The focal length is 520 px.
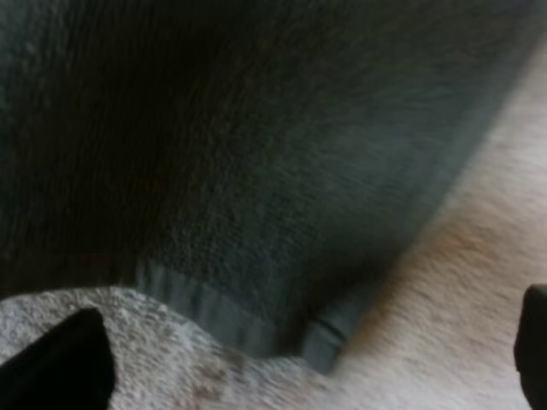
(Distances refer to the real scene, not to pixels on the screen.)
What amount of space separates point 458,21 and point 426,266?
0.213 feet

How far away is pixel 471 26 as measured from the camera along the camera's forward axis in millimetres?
130

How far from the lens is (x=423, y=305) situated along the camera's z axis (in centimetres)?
15.1

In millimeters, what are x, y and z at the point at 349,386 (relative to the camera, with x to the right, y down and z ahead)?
(20, 52, 159)

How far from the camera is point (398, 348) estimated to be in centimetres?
15.5

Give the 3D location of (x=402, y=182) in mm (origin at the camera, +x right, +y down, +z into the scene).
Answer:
(32, -9, 142)

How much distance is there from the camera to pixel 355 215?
0.144m

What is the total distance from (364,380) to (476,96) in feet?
0.288

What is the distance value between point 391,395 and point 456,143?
0.078m

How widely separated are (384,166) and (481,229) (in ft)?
0.107

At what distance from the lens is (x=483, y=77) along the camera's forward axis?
13.3 centimetres

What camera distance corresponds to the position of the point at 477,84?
0.439ft

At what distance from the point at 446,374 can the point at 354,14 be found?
10.6cm

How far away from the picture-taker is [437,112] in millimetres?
136

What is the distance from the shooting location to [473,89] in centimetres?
13.4

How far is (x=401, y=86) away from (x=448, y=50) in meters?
0.014

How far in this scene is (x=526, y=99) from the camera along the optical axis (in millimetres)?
135

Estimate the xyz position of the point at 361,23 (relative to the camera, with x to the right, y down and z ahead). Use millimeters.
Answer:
(19, -48, 131)
